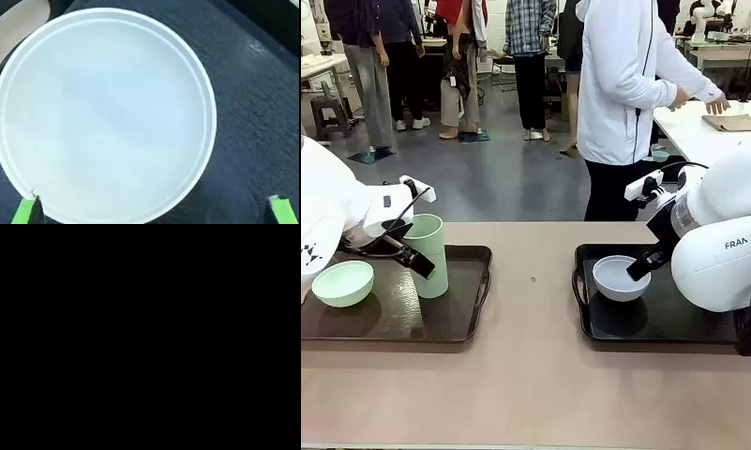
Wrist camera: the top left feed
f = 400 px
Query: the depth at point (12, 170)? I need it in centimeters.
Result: 18.5 centimeters
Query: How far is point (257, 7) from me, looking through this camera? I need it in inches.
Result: 10.3 inches
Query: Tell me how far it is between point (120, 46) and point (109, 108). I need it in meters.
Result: 0.037 meters
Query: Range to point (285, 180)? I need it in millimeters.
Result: 259 millimeters
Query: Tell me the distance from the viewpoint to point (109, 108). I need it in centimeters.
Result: 22.6 centimeters
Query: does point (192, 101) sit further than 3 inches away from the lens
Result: yep
